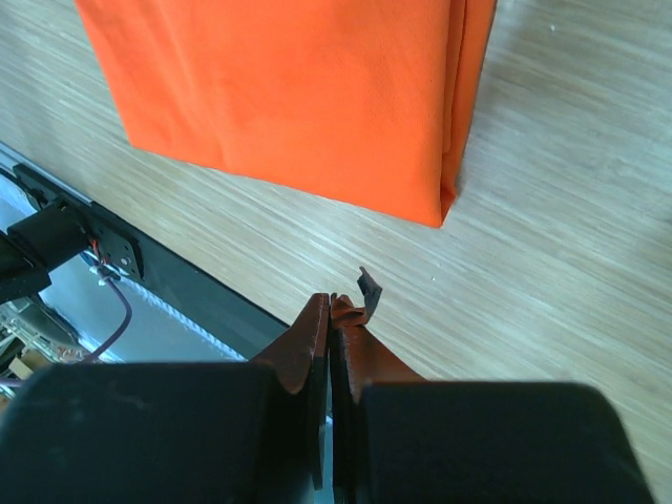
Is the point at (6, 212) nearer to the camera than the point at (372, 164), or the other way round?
point at (372, 164)
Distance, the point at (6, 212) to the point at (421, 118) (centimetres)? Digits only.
71.2
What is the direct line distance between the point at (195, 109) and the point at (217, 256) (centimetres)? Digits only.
17.1
